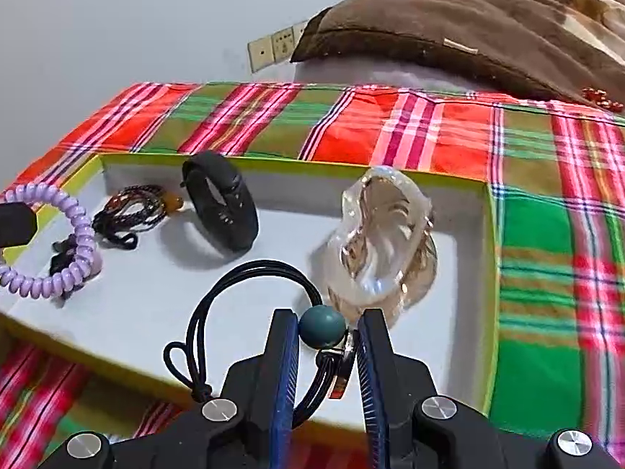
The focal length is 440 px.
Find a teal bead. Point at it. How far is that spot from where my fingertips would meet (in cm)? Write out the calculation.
Where the fingertips would meet: at (327, 335), depth ≈ 12.9 cm
Teal bead: at (320, 326), depth ≈ 12.3 cm
Ahead = object depth - fingertip depth = 12.3 - 12.9 = -0.6 cm
Right of the fingertips ≈ -0.2 cm
Down from the fingertips ≈ -0.4 cm
Total distance = √(ahead² + right² + down²) = √((-0.6)² + (-0.2)² + (-0.4)²) = 0.7 cm
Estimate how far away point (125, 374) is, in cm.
17.1
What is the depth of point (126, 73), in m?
0.932
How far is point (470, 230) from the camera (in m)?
0.244
